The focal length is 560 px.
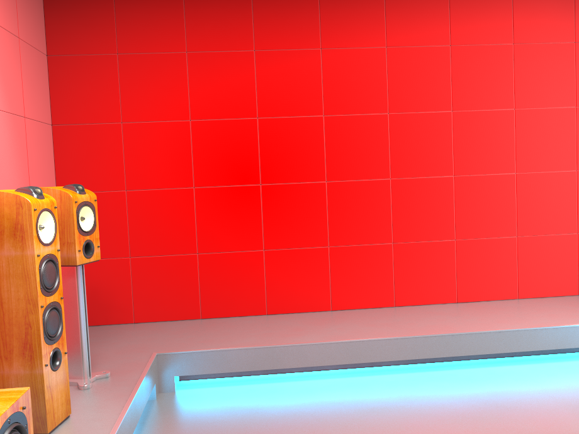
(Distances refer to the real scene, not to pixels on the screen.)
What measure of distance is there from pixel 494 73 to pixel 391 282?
1.80 meters

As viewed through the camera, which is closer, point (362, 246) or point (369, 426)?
point (369, 426)

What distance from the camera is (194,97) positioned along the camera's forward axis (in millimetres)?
4133

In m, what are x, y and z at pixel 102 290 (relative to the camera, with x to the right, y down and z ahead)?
(-1.40, 0.55, 4.17)

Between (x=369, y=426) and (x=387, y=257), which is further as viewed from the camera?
(x=387, y=257)

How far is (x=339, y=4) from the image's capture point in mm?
4174

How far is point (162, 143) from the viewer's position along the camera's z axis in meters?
4.14

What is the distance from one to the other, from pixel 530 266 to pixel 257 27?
9.25 feet

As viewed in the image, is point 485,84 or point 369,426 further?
point 485,84

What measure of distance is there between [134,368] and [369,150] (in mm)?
2296

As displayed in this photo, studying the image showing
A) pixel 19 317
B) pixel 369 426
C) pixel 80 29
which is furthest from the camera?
pixel 80 29

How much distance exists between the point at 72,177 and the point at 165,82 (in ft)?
3.20

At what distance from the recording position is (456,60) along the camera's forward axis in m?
4.27

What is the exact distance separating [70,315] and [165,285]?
127 centimetres

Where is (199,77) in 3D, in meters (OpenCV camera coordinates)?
(-0.66, -1.03, 4.13)

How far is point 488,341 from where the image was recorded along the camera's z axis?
11.8ft

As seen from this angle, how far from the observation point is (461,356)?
380 centimetres

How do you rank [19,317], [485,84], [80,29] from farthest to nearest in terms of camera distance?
1. [485,84]
2. [80,29]
3. [19,317]

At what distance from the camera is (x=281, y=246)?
426 cm

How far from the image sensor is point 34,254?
230 cm

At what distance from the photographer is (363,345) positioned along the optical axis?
11.6 ft

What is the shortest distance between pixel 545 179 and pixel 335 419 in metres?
2.65

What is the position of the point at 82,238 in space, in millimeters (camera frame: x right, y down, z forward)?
(-1069, 109, 2882)
